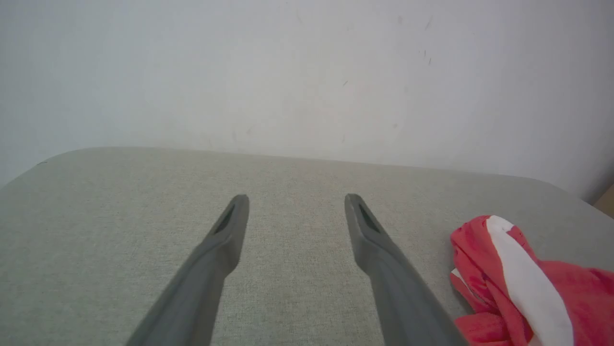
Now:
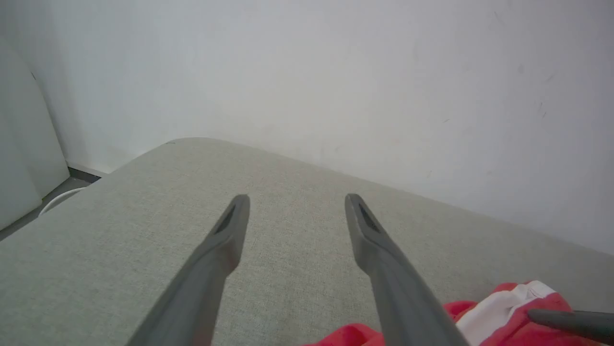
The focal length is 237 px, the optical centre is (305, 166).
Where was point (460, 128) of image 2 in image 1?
[362, 89]
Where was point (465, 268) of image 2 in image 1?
hidden
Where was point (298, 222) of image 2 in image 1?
[192, 216]
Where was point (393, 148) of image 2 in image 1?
[305, 120]
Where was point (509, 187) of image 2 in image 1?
[416, 136]
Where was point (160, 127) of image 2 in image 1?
[41, 148]
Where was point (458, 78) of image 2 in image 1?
[348, 40]
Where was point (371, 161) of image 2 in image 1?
[288, 137]
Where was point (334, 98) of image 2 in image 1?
[233, 79]
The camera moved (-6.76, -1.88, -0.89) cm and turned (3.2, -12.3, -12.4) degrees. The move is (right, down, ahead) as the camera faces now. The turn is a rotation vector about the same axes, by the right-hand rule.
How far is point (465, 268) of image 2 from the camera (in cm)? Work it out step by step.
In image 1: hidden, so can't triangulate
Estimated depth ≈ 26.6 cm
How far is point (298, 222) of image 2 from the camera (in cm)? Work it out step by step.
In image 1: (192, 216)
Lens distortion: small
Without the rotation = (192, 216) rotated by (-3.2, 12.3, 12.4) degrees = (240, 207)
Disparity in x = 240 - 298 = -58 px
Pixels from centre = 240 - 305 = -65 px
Depth = (focal length * move right - pixels from centre * move ahead) / disparity = (237 * (-6.76) - (-65) * (-0.89)) / (-58) = (-1602.12 - 57.85) / (-58) = -1659.97 / (-58) = 28.6 cm
